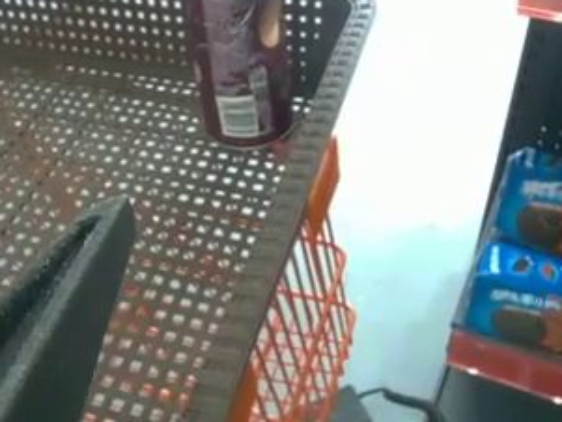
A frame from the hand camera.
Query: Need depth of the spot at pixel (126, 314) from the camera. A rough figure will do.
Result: 35 centimeters.
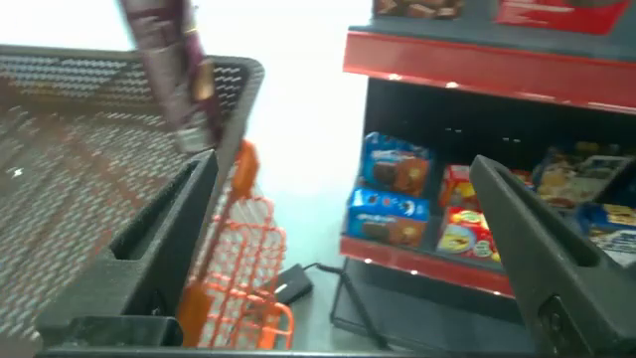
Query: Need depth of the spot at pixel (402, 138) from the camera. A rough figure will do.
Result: 72 centimeters.
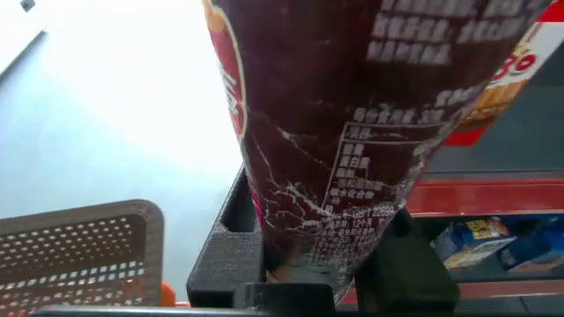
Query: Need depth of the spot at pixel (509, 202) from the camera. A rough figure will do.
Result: 31 centimeters.
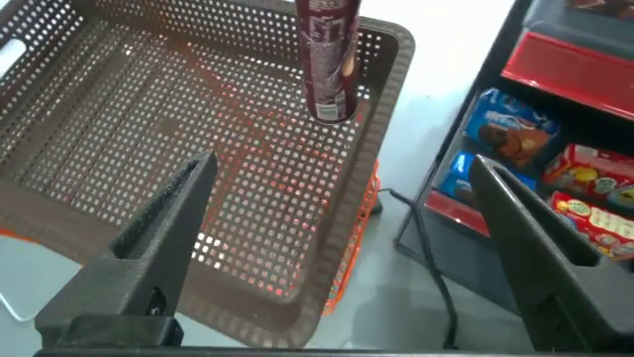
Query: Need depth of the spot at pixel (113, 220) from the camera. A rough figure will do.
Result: 40 centimeters.
